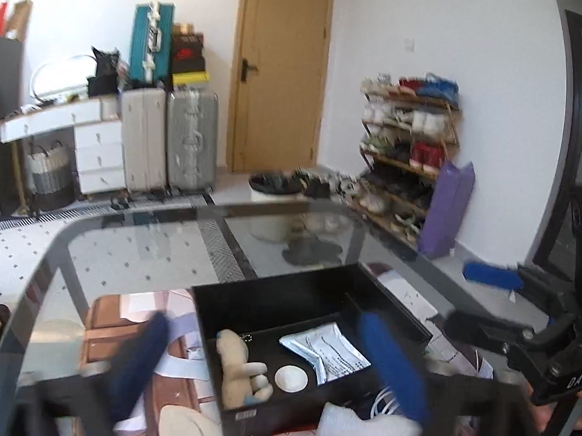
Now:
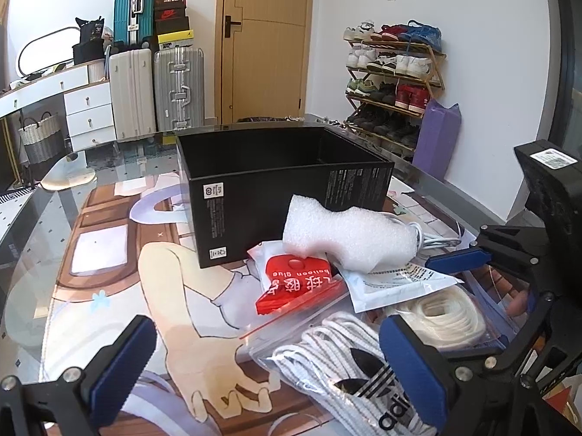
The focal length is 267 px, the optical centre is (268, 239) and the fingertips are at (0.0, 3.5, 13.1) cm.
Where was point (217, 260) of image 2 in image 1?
out of view
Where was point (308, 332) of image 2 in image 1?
out of view
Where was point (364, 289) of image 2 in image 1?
out of view
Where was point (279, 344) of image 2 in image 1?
out of view
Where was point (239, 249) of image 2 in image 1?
[265, 432]
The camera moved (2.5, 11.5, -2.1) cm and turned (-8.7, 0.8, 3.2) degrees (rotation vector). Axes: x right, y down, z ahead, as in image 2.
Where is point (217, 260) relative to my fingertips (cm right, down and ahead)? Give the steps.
In image 1: out of view, so can't triangulate
Depth ≈ 20.3 cm
Right of the camera = (x − centre x) × depth ÷ focal length = (217 − 268) × 20.3 ÷ 267 = -3.9 cm
Down from the camera = (y − centre y) × depth ÷ focal length = (260 − 239) × 20.3 ÷ 267 = 1.6 cm
From the fingertips = (right, down, depth) − fingertips = (-3.9, 1.6, 20.3) − (0.0, 3.5, 13.1) = (-3.9, -1.9, 7.2) cm
Is that point where the fingertips would close? no
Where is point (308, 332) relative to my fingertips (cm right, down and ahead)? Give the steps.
In image 1: out of view, so can't triangulate
Depth ≈ 13.8 cm
Right of the camera ≈ 2.2 cm
Down from the camera ≈ 5.1 cm
From the fingertips = (right, down, depth) − fingertips = (2.2, 5.1, 13.8) − (0.0, 3.5, 13.1) = (2.2, 1.6, 0.7) cm
Is that point where the fingertips would close? maybe
